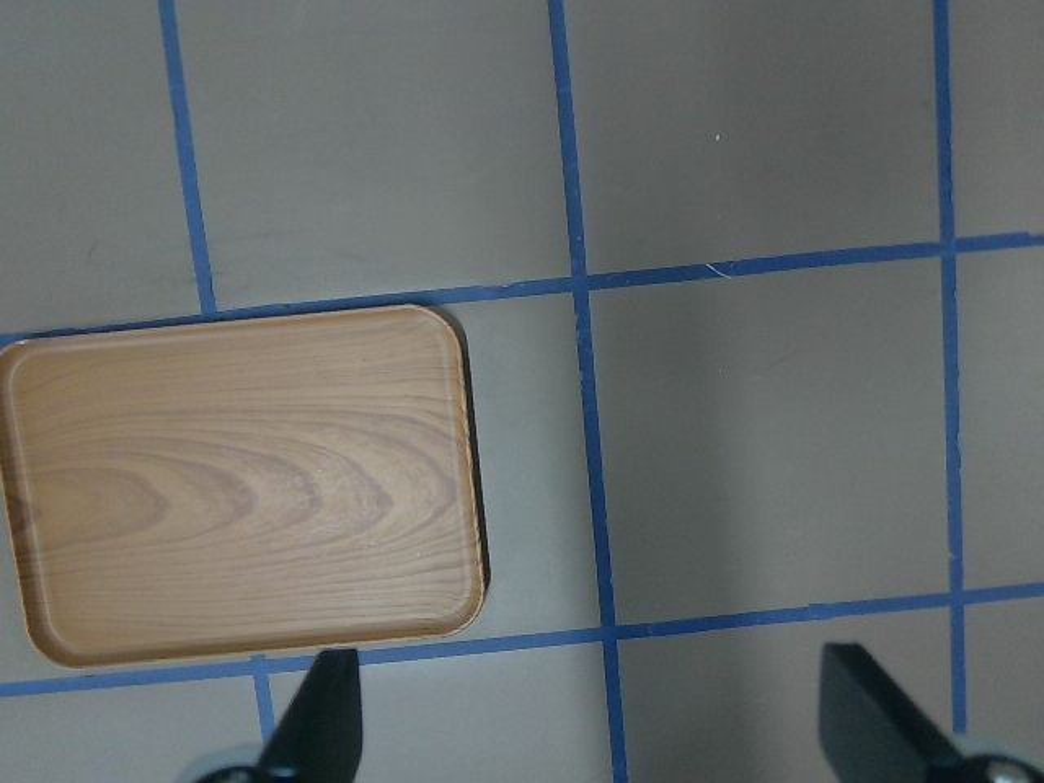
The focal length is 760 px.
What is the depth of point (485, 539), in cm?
51.4
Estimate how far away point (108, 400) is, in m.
0.500
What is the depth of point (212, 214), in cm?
48.8
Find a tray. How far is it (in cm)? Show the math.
Location: (237, 485)
Endpoints: (225, 324), (253, 650)
Apparent size = sqrt((253 - 225)^2 + (650 - 324)^2) = 327 px
Physical size: about 22.5 cm
Depth = focal length * physical size / apparent size = 760 * 22.5 / 327 = 52.3 cm
